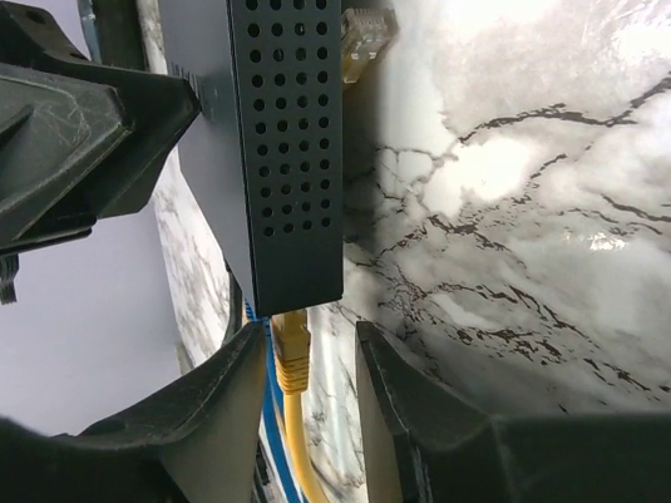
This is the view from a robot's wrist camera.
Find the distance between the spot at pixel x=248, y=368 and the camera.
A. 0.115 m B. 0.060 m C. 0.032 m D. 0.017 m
A.
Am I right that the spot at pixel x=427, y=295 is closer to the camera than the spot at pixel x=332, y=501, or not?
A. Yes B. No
A.
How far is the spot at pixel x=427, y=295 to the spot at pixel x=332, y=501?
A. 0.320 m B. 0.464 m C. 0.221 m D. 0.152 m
D.
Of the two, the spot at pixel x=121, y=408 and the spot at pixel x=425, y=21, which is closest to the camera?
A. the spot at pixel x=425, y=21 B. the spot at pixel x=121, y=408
A.
